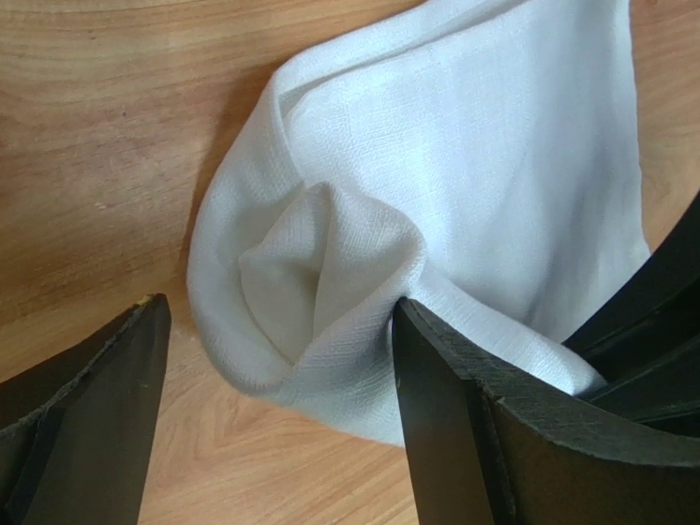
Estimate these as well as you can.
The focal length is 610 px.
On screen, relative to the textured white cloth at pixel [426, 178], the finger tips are lower.
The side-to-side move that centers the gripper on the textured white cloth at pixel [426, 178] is 5 cm to the right.
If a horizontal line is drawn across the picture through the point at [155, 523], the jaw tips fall above it.
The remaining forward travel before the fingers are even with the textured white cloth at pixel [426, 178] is 6 cm.
